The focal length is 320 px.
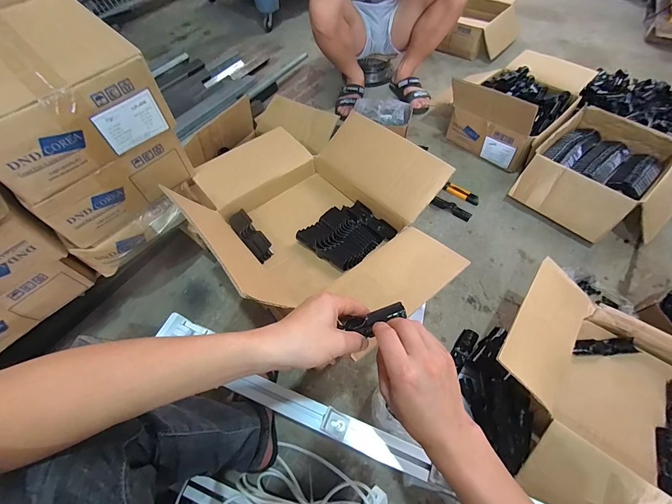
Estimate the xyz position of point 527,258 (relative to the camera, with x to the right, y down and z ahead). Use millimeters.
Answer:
(529, 17, 893)

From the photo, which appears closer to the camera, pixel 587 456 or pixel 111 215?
pixel 587 456

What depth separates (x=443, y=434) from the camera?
30.8 centimetres

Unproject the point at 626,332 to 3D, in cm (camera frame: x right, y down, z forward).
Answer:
(60.9, 16.7, 68.2)

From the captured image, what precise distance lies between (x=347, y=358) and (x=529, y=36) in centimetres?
186.4

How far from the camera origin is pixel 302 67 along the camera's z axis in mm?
1497

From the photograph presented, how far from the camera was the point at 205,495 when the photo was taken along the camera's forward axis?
0.588 metres

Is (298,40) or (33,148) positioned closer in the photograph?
(33,148)

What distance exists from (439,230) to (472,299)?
0.733 feet

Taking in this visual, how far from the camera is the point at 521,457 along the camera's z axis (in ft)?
1.915

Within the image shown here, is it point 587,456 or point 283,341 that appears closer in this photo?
point 283,341

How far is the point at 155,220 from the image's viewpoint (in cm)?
69.9

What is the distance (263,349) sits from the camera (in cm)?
29.9

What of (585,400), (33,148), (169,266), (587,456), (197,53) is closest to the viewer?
(33,148)

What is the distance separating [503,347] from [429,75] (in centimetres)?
135.2

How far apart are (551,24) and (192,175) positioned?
2.038 m

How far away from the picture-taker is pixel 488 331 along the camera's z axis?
2.556ft

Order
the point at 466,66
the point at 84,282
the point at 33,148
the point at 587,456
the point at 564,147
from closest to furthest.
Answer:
the point at 33,148 < the point at 587,456 < the point at 84,282 < the point at 564,147 < the point at 466,66

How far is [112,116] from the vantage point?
0.511 metres

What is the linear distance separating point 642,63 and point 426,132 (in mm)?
1158

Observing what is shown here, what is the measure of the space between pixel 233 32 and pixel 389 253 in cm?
189.0

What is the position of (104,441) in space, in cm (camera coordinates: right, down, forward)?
(-21.0, 17.2, 29.6)

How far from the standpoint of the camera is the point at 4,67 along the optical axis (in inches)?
18.63
